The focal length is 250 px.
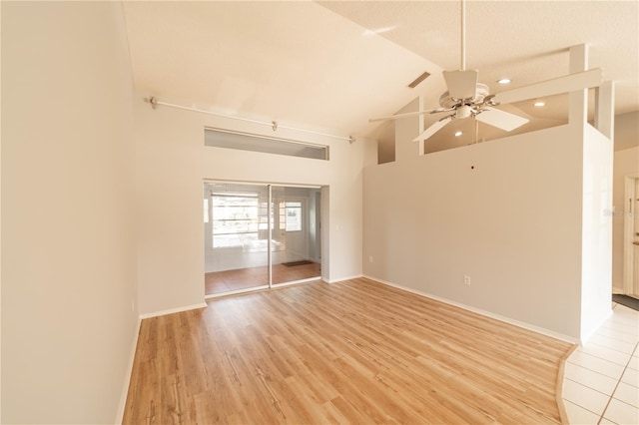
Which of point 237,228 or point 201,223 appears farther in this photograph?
point 237,228

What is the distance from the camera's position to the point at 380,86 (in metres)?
4.18

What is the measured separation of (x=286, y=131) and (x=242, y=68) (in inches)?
59.7

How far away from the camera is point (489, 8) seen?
8.21ft

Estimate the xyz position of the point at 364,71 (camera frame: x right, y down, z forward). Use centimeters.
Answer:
(68, -213, 374)

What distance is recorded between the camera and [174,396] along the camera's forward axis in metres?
2.09

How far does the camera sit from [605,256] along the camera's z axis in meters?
3.45

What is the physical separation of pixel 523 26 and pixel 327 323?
4.18 metres

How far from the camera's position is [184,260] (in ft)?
12.7

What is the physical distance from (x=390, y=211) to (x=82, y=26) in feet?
15.9

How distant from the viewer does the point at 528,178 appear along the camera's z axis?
3.27 metres

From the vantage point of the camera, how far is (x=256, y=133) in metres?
4.42

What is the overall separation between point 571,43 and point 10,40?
180 inches

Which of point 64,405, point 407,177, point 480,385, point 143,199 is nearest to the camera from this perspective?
point 64,405

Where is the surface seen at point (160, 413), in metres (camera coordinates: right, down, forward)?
(-1.23, 1.55, 1.92)

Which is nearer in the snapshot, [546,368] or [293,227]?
[546,368]

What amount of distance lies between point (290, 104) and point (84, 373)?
405 cm

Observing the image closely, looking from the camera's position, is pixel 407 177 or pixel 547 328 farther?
pixel 407 177

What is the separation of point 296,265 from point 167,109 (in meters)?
4.10

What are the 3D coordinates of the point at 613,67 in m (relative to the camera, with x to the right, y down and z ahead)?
(3.86, -1.91, 3.27)

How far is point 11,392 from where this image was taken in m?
0.62

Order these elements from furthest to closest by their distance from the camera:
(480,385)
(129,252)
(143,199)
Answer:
(143,199), (129,252), (480,385)

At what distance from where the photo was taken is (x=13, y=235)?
2.13ft
